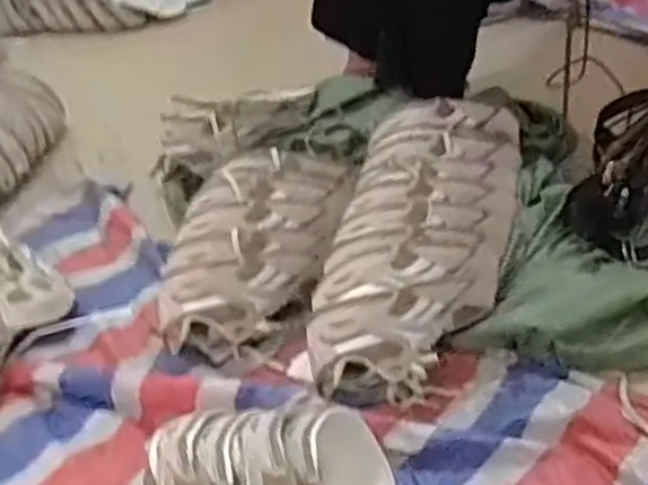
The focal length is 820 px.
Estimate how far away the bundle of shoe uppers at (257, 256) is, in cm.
117.0
